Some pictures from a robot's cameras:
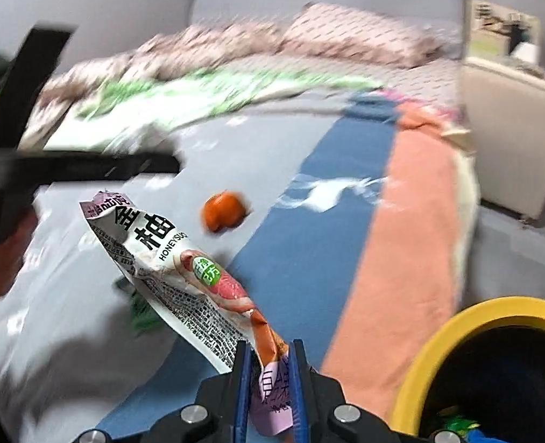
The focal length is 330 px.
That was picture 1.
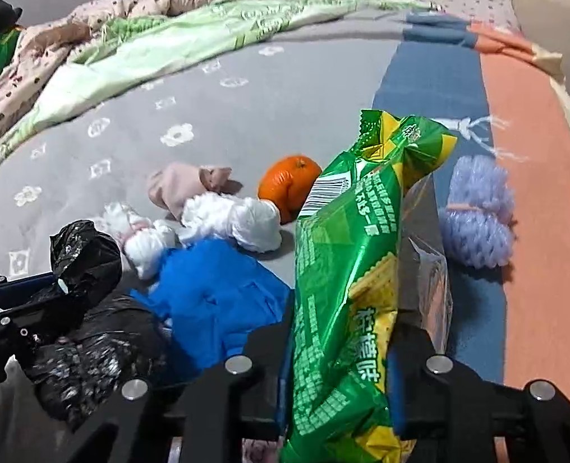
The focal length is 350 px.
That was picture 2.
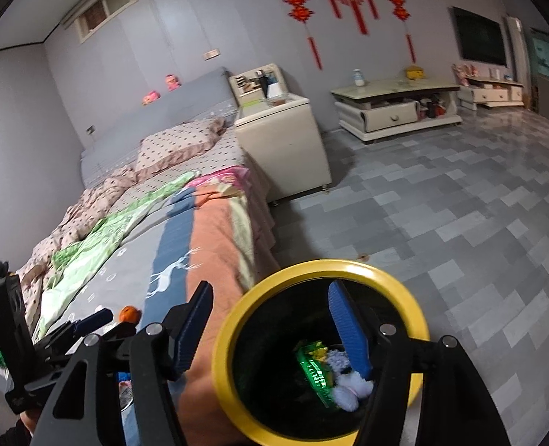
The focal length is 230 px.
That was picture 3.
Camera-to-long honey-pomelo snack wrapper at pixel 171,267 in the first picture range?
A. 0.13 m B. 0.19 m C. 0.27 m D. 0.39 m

A.

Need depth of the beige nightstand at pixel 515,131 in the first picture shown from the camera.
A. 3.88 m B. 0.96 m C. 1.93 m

B.

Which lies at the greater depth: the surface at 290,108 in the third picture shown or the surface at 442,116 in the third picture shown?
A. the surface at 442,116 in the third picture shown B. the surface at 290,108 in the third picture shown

A.

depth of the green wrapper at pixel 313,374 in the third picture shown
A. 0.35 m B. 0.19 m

A.

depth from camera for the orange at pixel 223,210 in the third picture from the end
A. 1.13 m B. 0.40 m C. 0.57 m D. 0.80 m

B.

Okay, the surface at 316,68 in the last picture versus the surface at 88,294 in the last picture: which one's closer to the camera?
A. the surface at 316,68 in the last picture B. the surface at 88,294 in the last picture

B.

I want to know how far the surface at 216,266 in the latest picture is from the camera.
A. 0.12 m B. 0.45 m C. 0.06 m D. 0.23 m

B.

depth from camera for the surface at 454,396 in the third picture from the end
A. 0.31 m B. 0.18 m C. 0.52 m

A.

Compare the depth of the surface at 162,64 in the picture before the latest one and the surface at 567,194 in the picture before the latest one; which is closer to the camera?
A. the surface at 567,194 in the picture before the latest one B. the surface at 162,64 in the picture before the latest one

A.

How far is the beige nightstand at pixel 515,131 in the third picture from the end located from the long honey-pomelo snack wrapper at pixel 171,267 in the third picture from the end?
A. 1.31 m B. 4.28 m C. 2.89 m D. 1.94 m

A.

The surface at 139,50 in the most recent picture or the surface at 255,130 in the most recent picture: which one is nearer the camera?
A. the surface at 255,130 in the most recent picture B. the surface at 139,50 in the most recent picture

A.

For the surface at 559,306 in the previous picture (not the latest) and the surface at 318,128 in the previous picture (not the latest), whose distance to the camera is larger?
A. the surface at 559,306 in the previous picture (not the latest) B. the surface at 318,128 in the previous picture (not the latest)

B.

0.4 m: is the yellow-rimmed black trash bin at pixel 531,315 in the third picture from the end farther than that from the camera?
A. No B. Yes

A.

